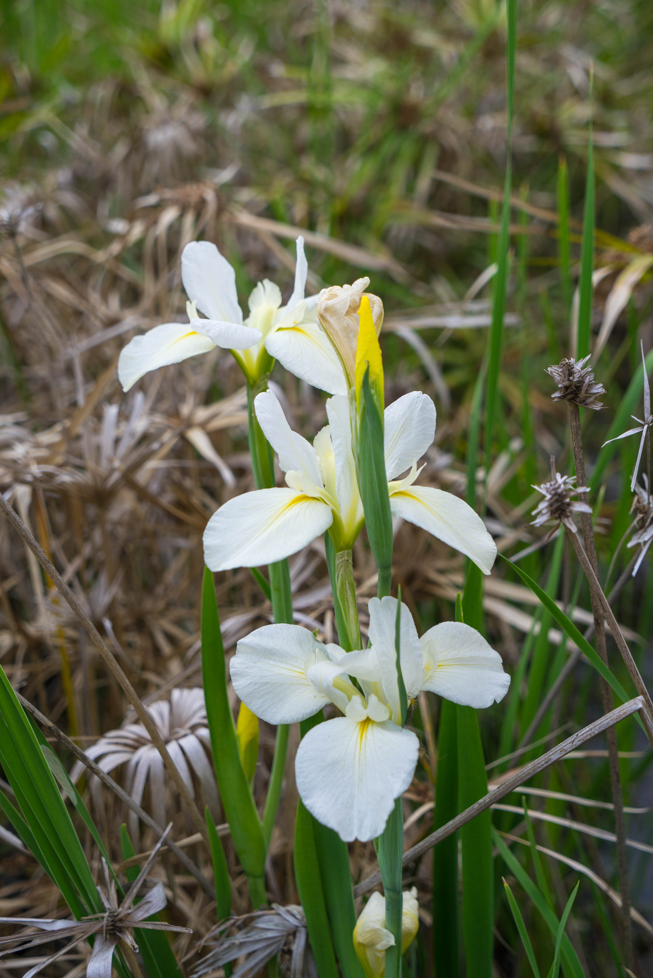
[request] Estimate the distance from the camera to the long grass blade at pixel (587, 253).
A: 35.5 centimetres
B: 5.0 centimetres
C: 9.7 centimetres
D: 18.5 centimetres
[reply] A
[request] Please determine how far apart the long grass blade at pixel (587, 253) and the dry brown stalk at pixel (603, 649) are.
A: 3.6 centimetres
B: 5.9 centimetres
C: 16.6 centimetres
D: 9.9 centimetres
[reply] C
[request] Need to know if the dry brown stalk at pixel (603, 649) is further from the camera than pixel (372, 438).
A: No
B: Yes
[reply] B
[request] Who's closer to the camera, pixel (438, 650) or the green sedge leaf at pixel (228, 744)?
A: the green sedge leaf at pixel (228, 744)
B: pixel (438, 650)
[reply] B
[request] is pixel (241, 806) nearer to camera compared to pixel (472, 534)
A: Yes
B: No
[reply] B
